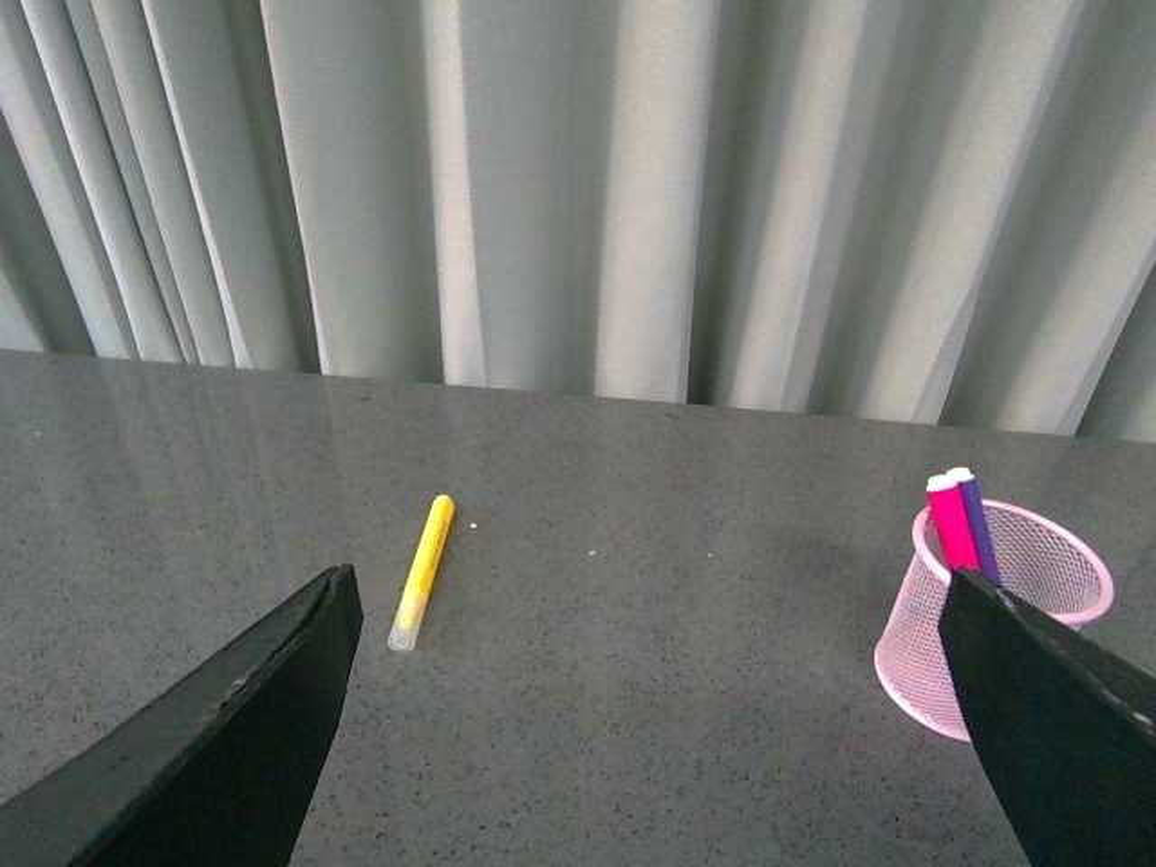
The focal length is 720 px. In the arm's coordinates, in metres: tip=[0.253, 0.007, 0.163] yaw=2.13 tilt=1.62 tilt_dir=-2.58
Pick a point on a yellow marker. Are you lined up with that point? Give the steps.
Yellow marker: at (419, 569)
Where the gripper would land if it went straight down: below the picture
Gap right in the picture ≈ -0.102 m
Gap up in the picture ≈ 0.284 m
Picture right, in the arm's axes = (cos(yaw), sin(yaw)) = (cos(2.13), sin(2.13)) = (-0.531, 0.848)
Picture up, in the arm's axes = (-sin(yaw), cos(yaw)) = (-0.848, -0.531)
Move = gap right · picture right + gap up · picture up = -0.102 · (-0.531, 0.848) + 0.284 · (-0.848, -0.531) = (-0.187, -0.237) m
New position = tip + move = (0.253, 0.007) + (-0.187, -0.237) = (0.066, -0.230) m
Distance to move = √((-0.187)² + (-0.237)²) = 0.302 m
Lined up (within 0.02 m)? 0.302 ≥ 0.02, so no
